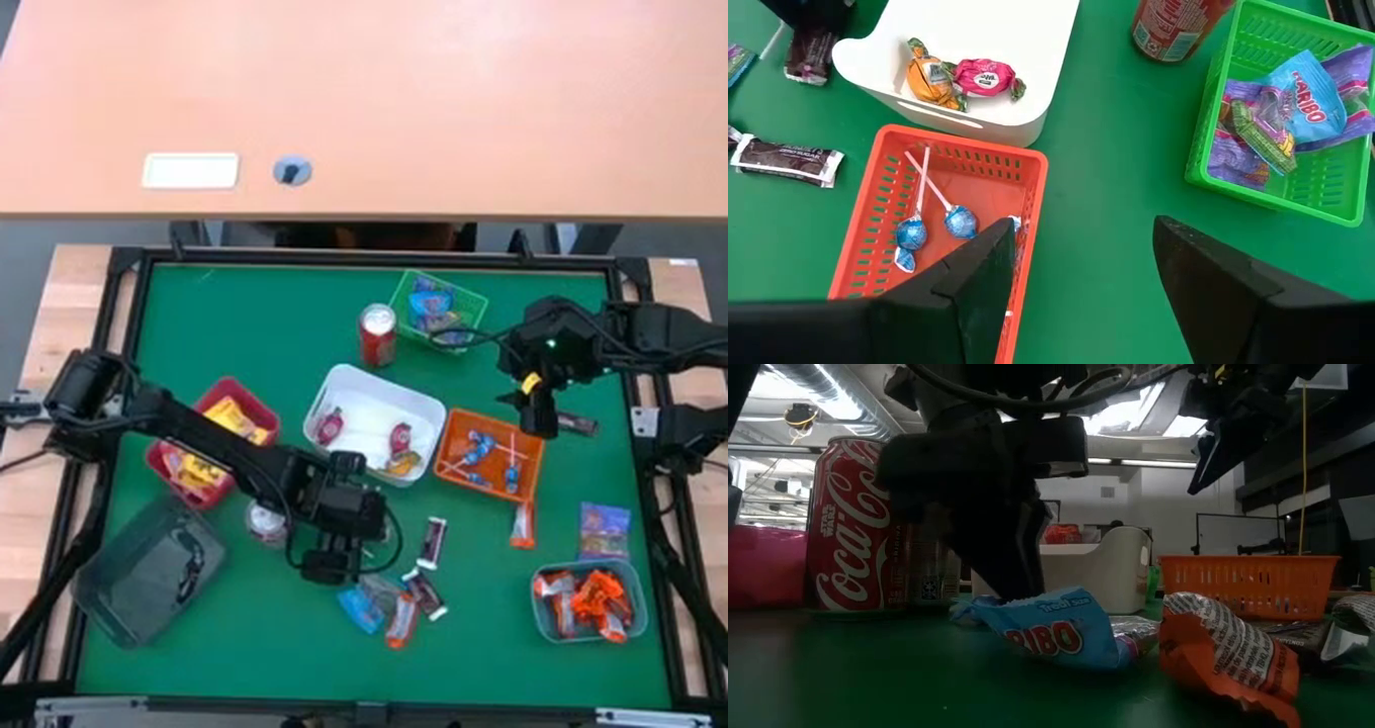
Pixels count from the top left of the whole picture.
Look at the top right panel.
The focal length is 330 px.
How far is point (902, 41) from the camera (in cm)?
25.0
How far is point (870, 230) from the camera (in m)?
0.217
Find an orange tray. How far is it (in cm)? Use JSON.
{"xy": [880, 219], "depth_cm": 22.6}
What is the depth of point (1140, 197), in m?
0.273
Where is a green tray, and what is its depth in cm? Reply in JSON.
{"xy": [1294, 111], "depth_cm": 24.5}
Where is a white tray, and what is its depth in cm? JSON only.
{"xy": [981, 41], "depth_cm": 28.6}
